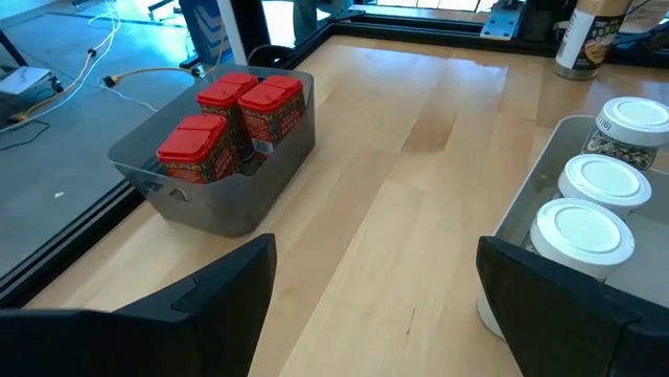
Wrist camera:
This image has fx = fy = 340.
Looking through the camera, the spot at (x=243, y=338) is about 80 mm away.
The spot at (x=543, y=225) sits 183 mm from the camera.
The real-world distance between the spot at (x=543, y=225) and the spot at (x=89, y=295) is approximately 366 mm.
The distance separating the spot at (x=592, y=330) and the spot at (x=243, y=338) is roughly 73 mm.
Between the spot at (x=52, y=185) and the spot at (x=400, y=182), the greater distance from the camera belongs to the spot at (x=52, y=185).
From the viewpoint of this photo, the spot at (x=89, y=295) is 304 mm away.
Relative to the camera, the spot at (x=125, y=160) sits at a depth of 331 mm.
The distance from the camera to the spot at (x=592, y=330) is 62 mm.
